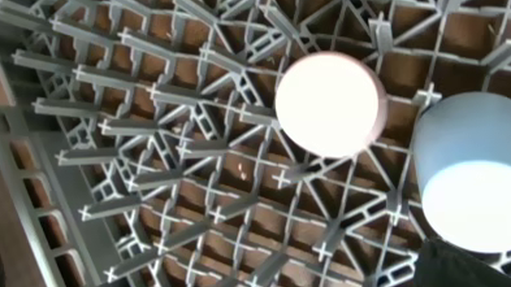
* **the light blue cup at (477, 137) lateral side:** right
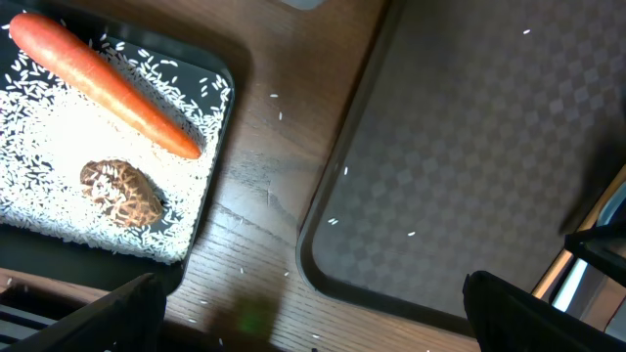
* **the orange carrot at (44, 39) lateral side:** left
